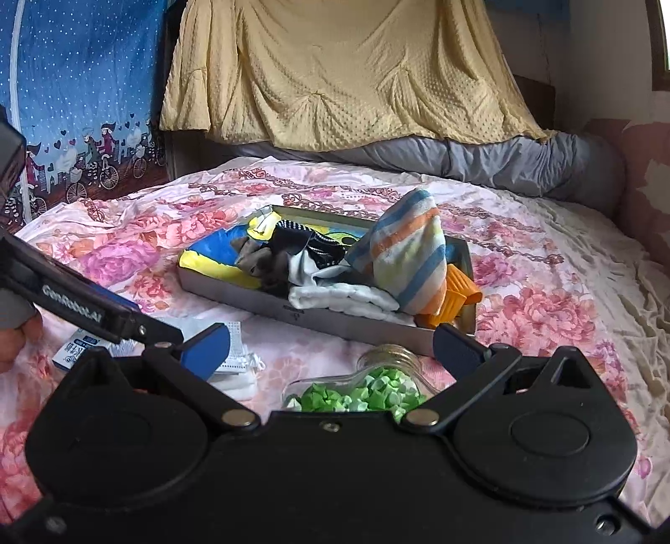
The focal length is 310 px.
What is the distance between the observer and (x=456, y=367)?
0.105 metres

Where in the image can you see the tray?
(335, 329)

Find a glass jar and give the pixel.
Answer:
(369,389)

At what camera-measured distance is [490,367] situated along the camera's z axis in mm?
77

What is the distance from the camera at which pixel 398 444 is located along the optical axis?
4.9 centimetres
